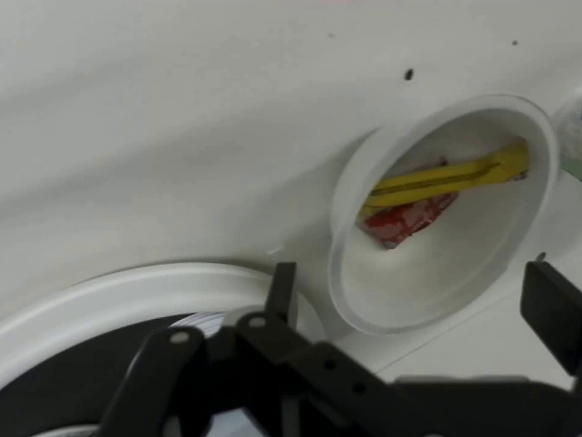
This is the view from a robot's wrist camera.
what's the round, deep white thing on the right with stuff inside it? a white bowl
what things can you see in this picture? a white bowl with a yellow packet and a red packet in it, part of a big round white-rimmed thing with a dark middle, and a black gripper, all over a white surface.
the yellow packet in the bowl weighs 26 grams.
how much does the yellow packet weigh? 26 grams
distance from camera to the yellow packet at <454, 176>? around 23.1 cm
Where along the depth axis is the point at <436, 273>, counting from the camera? around 27.7 cm
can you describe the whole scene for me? a black gripper reaches in from the bottom over a white surface with a few small dark specks on it. on the right there's a white bowl holding a yellow packet and a red one, and at the lower left is part of a big round thing with a white rim and a dark inside. something clear is just peeking in at the right edge.
